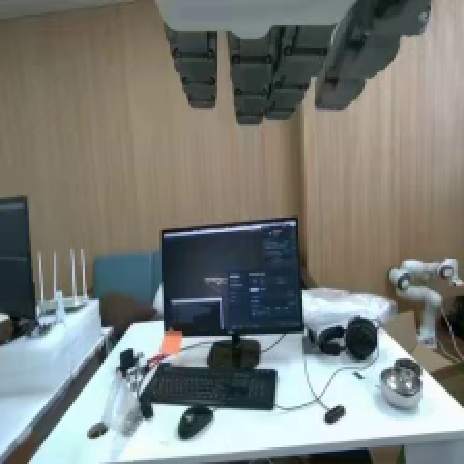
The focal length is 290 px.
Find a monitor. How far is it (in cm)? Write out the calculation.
Location: (235, 280)
Edge pixels: (164, 286), (299, 279)
Span in the image = √((299 - 164)² + (286 - 279)²) = 135 px
True span ≈ 52.3 cm
Distance = focal length × true span / span in the image = 290 × 52.3 / 135 = 112.3 cm
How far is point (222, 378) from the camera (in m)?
0.981
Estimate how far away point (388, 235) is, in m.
2.615
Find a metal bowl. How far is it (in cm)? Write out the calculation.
Location: (402, 388)
Edge pixels: (382, 387), (421, 387)
Span in the image = 421 - 382 = 39 px
True span ≈ 10.6 cm
Distance = focal length × true span / span in the image = 290 × 10.6 / 39 = 78.8 cm
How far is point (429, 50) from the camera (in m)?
2.563
